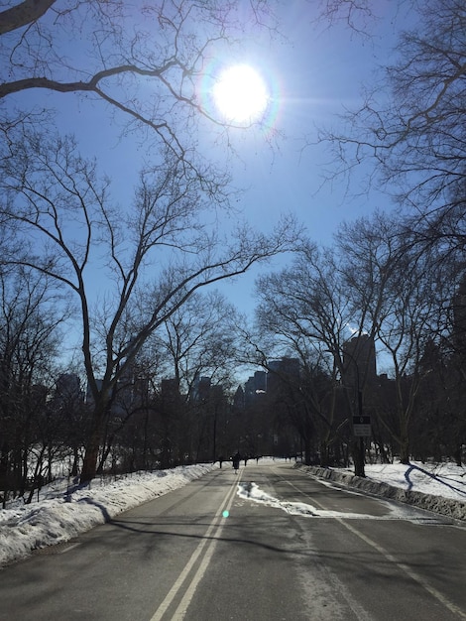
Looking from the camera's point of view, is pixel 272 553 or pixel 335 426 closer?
pixel 272 553

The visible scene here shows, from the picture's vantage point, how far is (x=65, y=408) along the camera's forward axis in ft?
85.8

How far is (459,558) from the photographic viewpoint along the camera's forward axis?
25.4 ft

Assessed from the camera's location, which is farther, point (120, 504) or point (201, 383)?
point (201, 383)

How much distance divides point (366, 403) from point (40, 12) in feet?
130

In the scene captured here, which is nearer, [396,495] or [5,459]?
[396,495]

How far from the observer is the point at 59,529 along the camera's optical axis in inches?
377

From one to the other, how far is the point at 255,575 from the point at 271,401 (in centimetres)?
6027

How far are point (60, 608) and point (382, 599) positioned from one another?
11.1ft

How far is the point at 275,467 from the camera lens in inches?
2341

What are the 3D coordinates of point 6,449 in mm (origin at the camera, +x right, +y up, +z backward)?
(-9664, -5942, -21688)

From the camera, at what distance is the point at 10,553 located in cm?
755

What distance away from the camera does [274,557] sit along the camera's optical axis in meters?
7.74

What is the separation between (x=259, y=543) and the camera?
8.92m

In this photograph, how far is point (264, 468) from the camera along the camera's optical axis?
54969 mm

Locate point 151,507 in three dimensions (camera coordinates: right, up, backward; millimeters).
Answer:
(-2445, -5882, -15195)

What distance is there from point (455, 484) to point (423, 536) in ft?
39.7

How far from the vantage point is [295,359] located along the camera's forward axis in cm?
4425

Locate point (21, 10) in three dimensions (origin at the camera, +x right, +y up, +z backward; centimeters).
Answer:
(-304, 431, -731)

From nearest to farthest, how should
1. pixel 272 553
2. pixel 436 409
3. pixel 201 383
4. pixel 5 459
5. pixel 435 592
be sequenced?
pixel 435 592 < pixel 272 553 < pixel 436 409 < pixel 5 459 < pixel 201 383

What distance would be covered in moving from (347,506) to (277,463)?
66700 millimetres

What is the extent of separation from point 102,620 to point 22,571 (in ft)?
8.43

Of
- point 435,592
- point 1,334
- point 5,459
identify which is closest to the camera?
point 435,592
